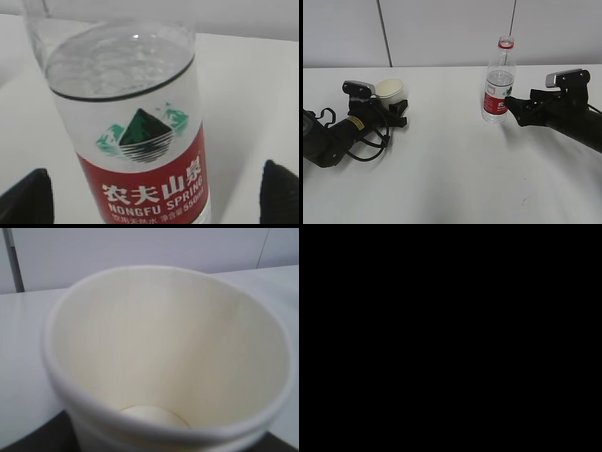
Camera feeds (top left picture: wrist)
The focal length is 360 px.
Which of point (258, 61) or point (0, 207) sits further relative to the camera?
point (258, 61)

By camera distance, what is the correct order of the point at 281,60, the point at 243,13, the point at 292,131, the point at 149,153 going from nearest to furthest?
1. the point at 149,153
2. the point at 292,131
3. the point at 281,60
4. the point at 243,13

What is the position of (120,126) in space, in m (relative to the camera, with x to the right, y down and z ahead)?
(-0.011, 0.006, 0.138)

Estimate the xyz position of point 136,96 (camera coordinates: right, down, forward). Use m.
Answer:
(-0.005, -0.006, 0.132)

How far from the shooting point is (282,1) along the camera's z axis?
0.382 m

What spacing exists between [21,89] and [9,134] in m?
0.078

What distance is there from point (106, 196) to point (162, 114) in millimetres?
56

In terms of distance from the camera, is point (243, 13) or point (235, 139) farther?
point (243, 13)

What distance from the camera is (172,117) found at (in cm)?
14.2

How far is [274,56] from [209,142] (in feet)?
0.467

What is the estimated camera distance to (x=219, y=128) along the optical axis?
0.296 m

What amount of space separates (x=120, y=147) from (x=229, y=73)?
0.786ft

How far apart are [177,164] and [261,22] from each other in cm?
30.3

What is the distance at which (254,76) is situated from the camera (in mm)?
347

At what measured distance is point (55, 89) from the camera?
139 millimetres

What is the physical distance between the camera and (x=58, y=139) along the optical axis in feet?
1.045

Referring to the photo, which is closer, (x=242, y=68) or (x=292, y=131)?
(x=292, y=131)

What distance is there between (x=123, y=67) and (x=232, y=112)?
201 millimetres

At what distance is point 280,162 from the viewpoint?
10.11 inches

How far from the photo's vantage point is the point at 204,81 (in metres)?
0.355

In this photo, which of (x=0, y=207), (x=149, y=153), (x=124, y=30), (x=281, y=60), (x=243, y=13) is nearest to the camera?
(x=0, y=207)

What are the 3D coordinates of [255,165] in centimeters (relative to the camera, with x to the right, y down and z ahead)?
(7.7, 3.9, 25.8)

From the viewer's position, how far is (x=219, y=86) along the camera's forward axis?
344 millimetres
